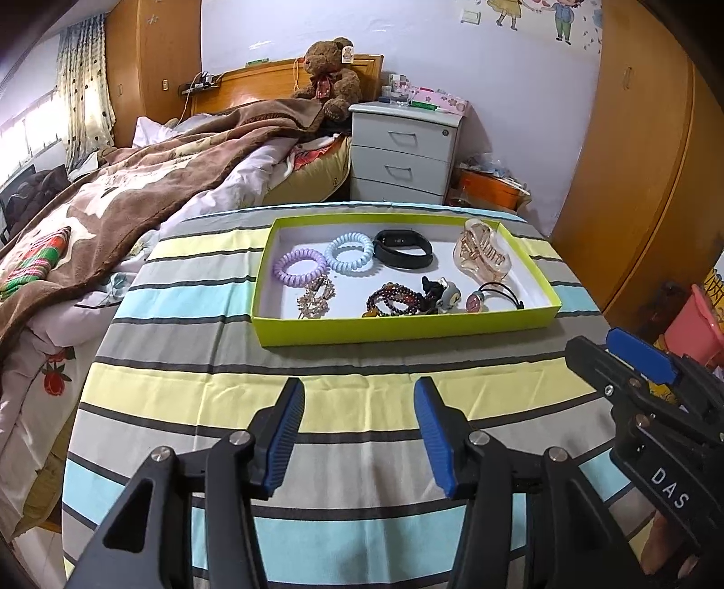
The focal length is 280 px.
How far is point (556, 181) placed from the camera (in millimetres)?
1103

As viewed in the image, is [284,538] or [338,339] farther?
[338,339]

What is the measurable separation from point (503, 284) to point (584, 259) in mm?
905

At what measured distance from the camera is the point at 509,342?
228mm

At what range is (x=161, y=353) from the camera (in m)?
0.195

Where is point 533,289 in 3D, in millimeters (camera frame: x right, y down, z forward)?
(188, -8, 264)

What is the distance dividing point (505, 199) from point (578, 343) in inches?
47.99

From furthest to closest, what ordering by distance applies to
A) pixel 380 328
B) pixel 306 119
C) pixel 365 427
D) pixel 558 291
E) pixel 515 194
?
pixel 515 194 → pixel 306 119 → pixel 558 291 → pixel 380 328 → pixel 365 427

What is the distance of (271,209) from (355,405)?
306 millimetres

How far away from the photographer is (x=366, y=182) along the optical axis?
1.076 m

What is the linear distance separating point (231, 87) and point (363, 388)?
2051 millimetres

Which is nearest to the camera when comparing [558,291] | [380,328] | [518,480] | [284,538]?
[518,480]

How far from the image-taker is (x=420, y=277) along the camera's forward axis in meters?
0.278

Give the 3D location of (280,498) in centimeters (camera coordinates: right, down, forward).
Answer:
(-4.9, 12.3, 13.0)

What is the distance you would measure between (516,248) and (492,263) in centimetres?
6.9

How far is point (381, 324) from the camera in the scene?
0.204 m

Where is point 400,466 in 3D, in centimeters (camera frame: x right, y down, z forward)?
(2.5, 10.9, 15.2)

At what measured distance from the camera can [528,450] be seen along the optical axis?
6.11 inches

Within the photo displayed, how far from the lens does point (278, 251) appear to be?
29.2cm

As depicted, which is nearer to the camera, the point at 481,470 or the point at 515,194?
the point at 481,470

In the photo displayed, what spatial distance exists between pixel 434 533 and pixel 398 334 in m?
0.150

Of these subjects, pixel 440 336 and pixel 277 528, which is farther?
pixel 440 336

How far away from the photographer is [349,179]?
3.593 feet
